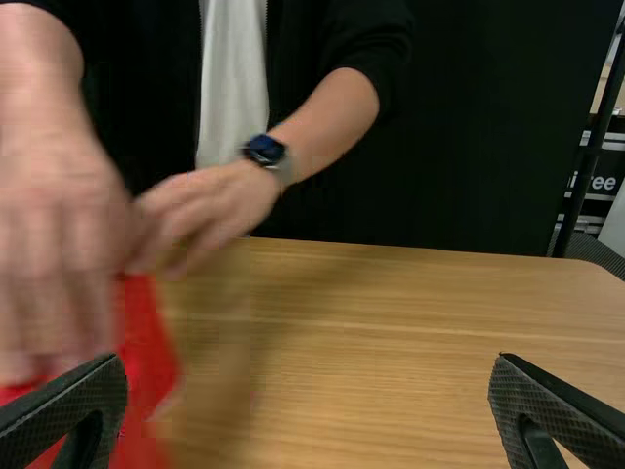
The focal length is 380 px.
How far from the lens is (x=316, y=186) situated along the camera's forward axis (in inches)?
29.60

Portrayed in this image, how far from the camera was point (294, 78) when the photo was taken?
591mm

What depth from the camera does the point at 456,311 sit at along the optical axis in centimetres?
47.0

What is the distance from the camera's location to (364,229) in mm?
828

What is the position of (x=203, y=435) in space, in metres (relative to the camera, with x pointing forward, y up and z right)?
(0.291, -0.154, -0.079)

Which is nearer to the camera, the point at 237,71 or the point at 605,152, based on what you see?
the point at 237,71

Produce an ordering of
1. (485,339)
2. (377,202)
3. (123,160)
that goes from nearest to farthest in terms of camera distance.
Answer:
1. (485,339)
2. (123,160)
3. (377,202)

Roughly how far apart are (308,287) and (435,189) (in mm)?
431

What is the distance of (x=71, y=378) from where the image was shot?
0.077 meters

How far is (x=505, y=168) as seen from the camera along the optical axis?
2.569ft

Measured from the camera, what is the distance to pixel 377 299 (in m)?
0.487

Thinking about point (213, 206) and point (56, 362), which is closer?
point (56, 362)

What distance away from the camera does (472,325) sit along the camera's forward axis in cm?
44.3

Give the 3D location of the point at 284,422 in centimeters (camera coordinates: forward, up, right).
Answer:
(30.6, -15.1, -1.7)

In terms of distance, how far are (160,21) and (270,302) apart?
441 millimetres

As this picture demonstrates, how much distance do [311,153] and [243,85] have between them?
0.845 ft

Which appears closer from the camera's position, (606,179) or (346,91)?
(346,91)

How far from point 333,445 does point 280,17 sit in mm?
561

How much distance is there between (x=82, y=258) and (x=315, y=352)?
247 mm

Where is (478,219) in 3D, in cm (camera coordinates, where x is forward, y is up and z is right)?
(82.7, 3.7, 37.6)

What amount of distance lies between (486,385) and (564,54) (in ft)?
2.226

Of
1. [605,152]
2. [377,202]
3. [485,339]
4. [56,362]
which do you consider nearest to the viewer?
[56,362]

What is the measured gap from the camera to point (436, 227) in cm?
83.2
